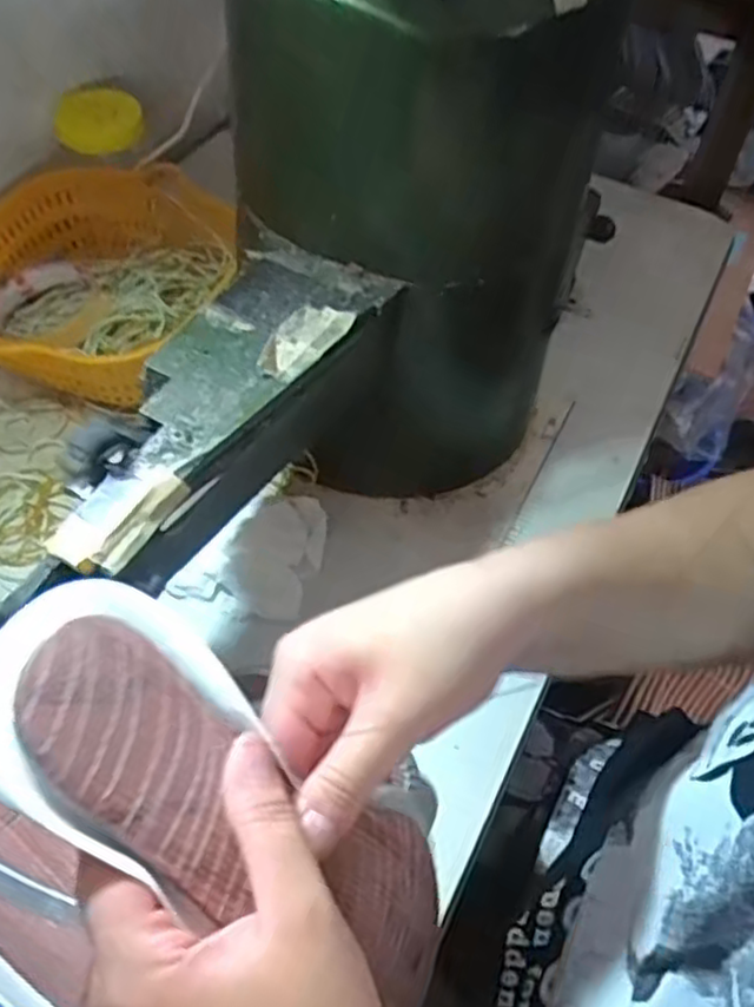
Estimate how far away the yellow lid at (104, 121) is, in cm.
64.9
